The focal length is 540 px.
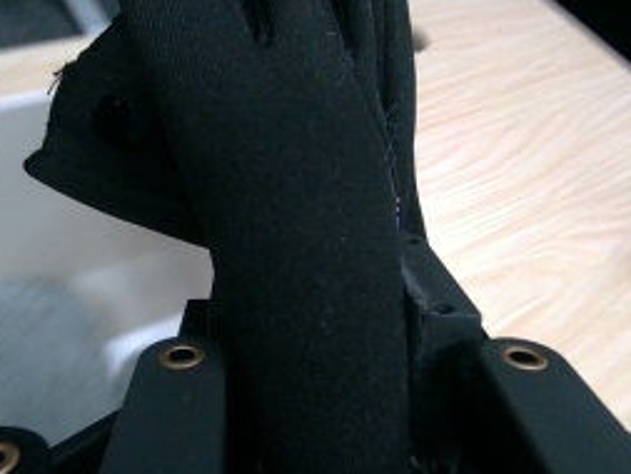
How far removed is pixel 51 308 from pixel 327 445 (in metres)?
0.29

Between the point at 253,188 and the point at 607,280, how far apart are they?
1.476ft

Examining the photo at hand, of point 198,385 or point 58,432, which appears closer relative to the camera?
point 198,385

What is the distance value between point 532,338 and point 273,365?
0.37 metres

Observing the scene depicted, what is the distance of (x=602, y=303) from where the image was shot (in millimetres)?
434

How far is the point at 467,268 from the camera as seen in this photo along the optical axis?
1.367 feet

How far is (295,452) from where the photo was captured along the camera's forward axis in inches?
2.72

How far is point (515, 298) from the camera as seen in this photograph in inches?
16.23

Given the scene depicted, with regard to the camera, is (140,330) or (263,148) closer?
(263,148)

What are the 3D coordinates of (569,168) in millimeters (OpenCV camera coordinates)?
(233, -63, 519)

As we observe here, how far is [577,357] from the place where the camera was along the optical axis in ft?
1.30

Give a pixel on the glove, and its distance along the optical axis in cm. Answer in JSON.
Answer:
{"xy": [293, 188], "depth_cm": 7.0}

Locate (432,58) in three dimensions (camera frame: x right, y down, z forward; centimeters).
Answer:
(11.7, -18.1, 56.1)

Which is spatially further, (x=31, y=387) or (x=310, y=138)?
(x=31, y=387)

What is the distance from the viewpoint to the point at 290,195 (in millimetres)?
70

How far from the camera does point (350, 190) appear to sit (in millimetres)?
71

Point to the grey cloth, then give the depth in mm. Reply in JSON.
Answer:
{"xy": [3, 350], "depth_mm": 290}

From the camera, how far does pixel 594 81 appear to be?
2.021ft

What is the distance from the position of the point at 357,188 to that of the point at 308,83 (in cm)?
1.5
